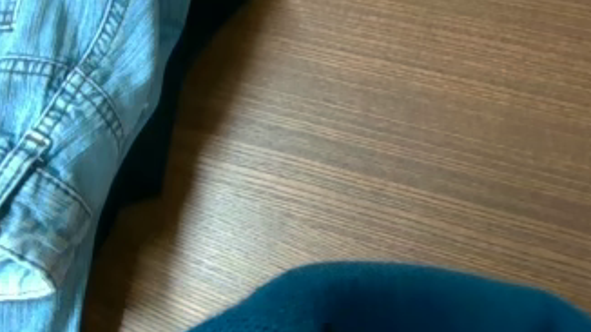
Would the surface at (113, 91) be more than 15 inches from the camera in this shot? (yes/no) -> no
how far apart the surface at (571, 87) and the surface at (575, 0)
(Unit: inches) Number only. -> 2.1
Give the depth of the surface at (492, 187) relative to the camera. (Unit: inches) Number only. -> 12.0
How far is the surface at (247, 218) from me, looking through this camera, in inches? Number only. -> 12.8
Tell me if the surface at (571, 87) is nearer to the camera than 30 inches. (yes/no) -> yes
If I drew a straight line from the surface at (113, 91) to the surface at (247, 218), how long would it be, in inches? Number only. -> 3.9
